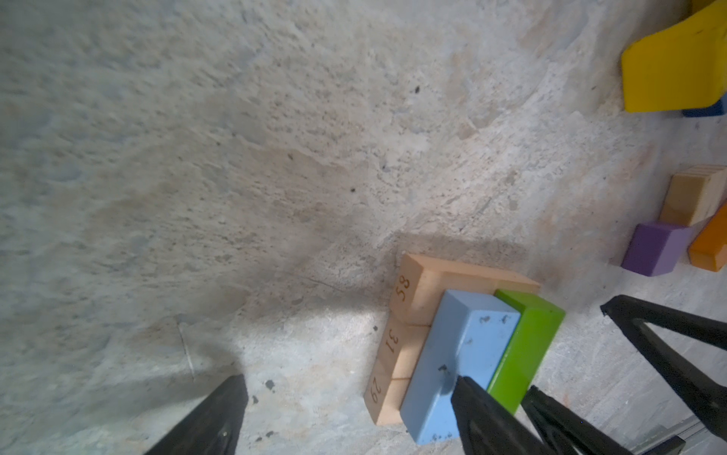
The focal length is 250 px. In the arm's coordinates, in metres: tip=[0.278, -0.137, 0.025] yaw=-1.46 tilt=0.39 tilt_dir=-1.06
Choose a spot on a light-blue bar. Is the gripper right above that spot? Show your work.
Light-blue bar: pixel (460, 355)
Going straight down, the gripper lands at: (331, 352)
Offset right in the picture ≈ 0.041 m
Offset up in the picture ≈ 0.009 m
Picture right, in the arm's axes = (cos(yaw), sin(yaw)) = (cos(-1.46), sin(-1.46)) = (0.111, -0.994)
Picture up, in the arm's axes = (-sin(yaw), cos(yaw)) = (0.994, 0.111)
Move = offset right × picture right + offset up × picture up = 0.041 × (0.111, -0.994) + 0.009 × (0.994, 0.111) = (0.013, -0.040) m
New position = tip + move = (0.278, -0.137) + (0.013, -0.040) = (0.291, -0.177) m
Distance to move = √(0.013² + (-0.040)²) = 0.042 m
Lined up (within 0.02 m)? 0.042 ≥ 0.02, so no
